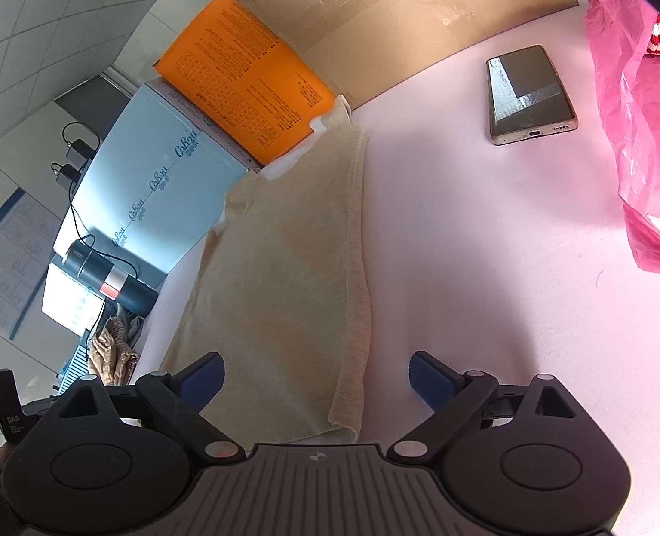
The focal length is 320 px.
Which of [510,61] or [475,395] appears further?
[510,61]

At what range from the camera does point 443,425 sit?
0.212 ft

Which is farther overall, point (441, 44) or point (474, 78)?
point (441, 44)

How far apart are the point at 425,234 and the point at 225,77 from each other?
1.399ft

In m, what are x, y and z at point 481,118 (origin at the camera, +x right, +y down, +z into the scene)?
(0.130, -0.127, 0.232)

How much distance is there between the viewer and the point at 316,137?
47.8 cm

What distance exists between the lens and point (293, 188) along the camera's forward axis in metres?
0.377

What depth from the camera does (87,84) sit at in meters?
2.674

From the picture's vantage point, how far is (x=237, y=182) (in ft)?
1.745

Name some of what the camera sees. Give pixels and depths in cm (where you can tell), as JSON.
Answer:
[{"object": "worktop", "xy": [474, 232], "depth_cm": 17.7}, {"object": "phone", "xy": [529, 93], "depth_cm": 19.5}, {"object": "pink plastic bag", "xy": [635, 121]}]

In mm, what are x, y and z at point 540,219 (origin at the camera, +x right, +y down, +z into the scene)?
(116, -28, 149)

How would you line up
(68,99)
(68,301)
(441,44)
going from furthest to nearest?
(68,99)
(68,301)
(441,44)

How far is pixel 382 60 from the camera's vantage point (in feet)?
1.197

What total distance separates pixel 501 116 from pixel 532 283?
0.149 meters

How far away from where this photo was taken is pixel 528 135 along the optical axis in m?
0.181

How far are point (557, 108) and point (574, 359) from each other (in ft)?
0.581

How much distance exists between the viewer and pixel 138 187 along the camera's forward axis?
0.504 metres

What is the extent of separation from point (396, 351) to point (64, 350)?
2599 mm
